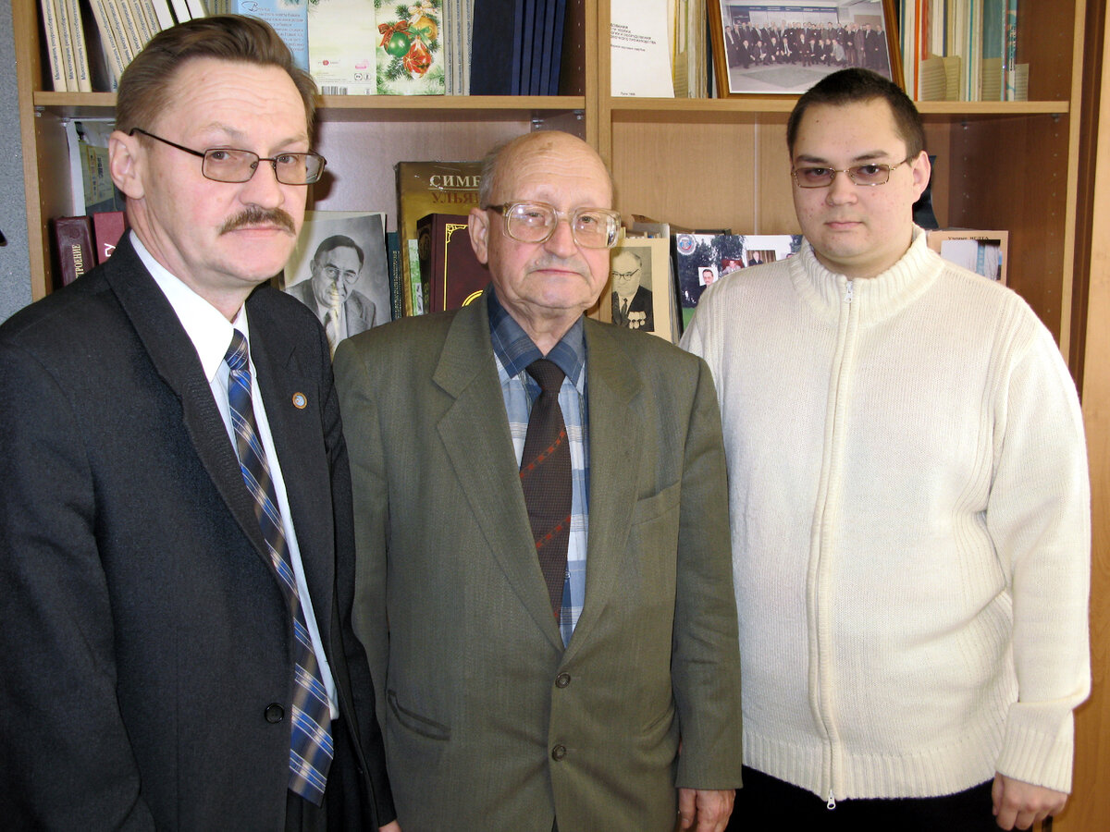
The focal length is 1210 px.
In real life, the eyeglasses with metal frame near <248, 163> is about 0.5 ft long.
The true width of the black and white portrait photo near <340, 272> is 0.5 ft.
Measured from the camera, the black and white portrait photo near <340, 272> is 4.7 ft away.
